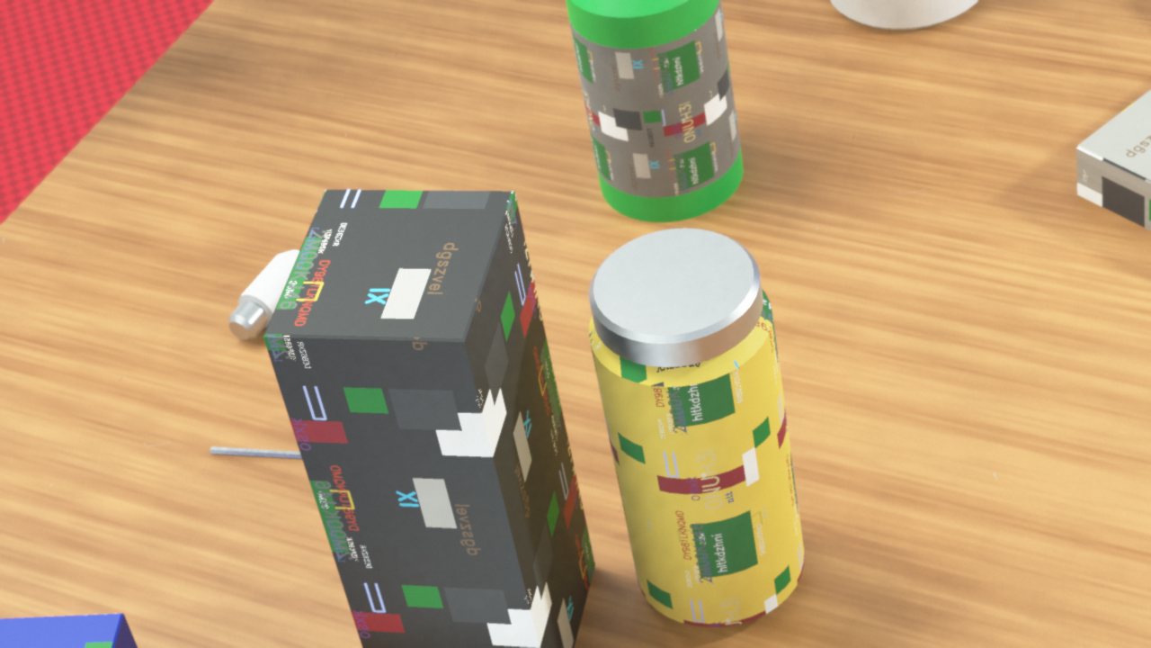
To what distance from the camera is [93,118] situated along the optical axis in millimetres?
2518

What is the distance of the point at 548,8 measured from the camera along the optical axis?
1.268m

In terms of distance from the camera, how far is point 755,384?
86.2 cm

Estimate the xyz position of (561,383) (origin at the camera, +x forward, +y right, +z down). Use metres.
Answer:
(1.055, -0.006, 0.026)

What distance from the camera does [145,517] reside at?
3.387 feet

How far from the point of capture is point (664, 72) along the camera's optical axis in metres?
1.068

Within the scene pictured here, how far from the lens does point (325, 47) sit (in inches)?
50.10

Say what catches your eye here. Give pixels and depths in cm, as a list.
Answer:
- plug (262, 298): 109.9 cm
- box (432, 421): 82.0 cm

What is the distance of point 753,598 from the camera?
3.032 ft

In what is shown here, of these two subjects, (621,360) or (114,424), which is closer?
(621,360)

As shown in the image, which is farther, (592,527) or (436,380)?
(592,527)

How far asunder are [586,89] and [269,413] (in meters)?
0.202

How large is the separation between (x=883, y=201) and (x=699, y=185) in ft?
0.276

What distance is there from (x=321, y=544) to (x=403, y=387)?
0.210 m

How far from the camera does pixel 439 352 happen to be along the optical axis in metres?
0.797

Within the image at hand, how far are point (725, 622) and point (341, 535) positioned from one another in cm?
15.7

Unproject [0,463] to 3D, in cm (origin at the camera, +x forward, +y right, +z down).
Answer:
(107.1, -25.2, 6.1)

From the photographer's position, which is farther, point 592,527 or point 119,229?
point 119,229
